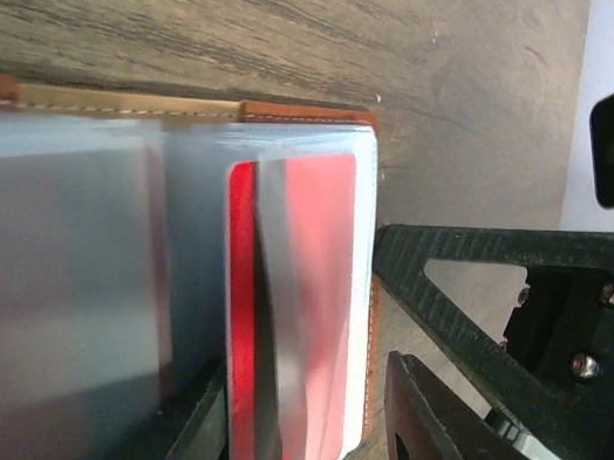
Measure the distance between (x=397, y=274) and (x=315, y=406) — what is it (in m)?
0.045

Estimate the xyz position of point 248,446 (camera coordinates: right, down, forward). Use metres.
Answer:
(-0.011, 0.041, 0.088)

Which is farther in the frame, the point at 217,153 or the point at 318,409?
the point at 318,409

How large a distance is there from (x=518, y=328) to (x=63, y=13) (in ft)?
0.509

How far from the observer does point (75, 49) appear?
6.7 cm

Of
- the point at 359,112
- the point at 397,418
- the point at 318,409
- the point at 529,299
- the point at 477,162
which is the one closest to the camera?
the point at 397,418

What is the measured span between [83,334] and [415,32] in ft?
0.449

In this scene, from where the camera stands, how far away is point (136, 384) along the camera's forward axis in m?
0.079

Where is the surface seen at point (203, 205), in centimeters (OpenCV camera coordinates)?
(-1.9, -0.5, 8.5)

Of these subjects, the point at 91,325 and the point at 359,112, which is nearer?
the point at 91,325

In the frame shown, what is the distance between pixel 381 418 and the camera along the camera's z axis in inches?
7.02

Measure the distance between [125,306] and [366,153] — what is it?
0.074m

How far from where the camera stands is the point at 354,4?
12.2 cm

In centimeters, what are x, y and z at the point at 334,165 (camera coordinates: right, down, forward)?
(0.6, -1.5, 10.6)

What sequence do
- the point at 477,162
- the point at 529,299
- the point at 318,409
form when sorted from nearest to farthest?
the point at 318,409
the point at 529,299
the point at 477,162

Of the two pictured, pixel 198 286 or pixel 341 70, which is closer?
pixel 198 286

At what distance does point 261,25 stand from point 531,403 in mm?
115

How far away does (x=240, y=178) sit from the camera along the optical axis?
0.253 feet

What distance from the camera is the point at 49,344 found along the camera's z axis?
6.6 centimetres

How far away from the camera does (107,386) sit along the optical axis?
7.4 centimetres

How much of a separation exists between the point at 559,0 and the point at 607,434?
328 mm

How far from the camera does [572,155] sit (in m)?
0.481

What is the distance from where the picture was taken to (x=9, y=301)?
61 mm
